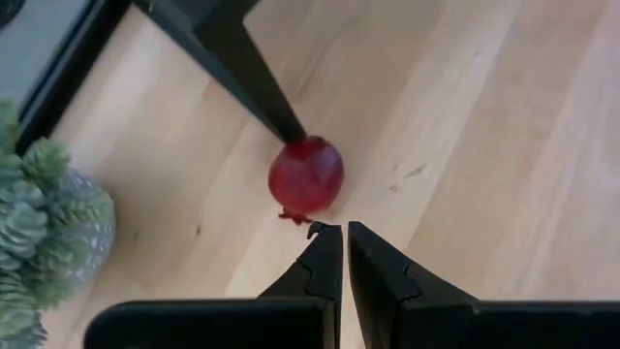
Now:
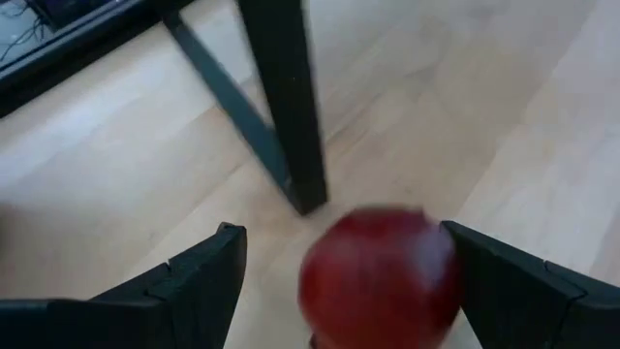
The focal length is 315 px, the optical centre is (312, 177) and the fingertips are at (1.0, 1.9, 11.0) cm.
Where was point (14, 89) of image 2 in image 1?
[48, 115]
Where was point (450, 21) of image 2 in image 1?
out of view
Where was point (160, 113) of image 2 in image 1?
[172, 95]
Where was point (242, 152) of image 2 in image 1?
[243, 113]
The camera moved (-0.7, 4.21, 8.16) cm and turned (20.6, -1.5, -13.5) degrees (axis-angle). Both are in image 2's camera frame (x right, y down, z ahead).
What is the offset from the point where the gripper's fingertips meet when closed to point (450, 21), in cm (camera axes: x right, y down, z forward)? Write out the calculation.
Match in image 1: out of view, so can't triangulate
Estimated depth ≈ 21.1 cm
Right of the camera ≈ 9.4 cm
Down from the camera ≈ -10.6 cm
Offset = (right, down, depth) − fingertips = (9.4, -10.6, 21.1) − (1.0, 1.9, 11.0) = (8.4, -12.5, 10.1) cm
Between the fingers? no
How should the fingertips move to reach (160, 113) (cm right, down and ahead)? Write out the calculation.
Match in image 1: (172, 95)
Lens distortion: small
Corrected for the turn = (172, 95) rotated by (-20.6, 1.5, 13.5) degrees = (196, 182)
Shift in y = 182 − 113 = 69 px
Pixels from centre = 182 − 177 = 5 px
Depth = (focal length × move down − pixels from centre × move ahead) / shift = (315 × 4.21 − 5 × 8.16) / 69 = (1326.15 − 40.8) / 69 = 1285.35 / 69 = 18.6 cm
Right of the camera = (x − centre x) × depth / focal length = (160 − 312) × 18.6 / 315 = -9.0 cm
Down from the camera = (y − centre y) × depth / focal length = (113 − 177) × 18.6 / 315 = -3.8 cm
Offset = (right, down, depth) − fingertips = (-9.0, -3.8, 18.6) − (1.0, 1.9, 11.0) = (-10.0, -5.7, 7.6) cm
Between the fingers? no
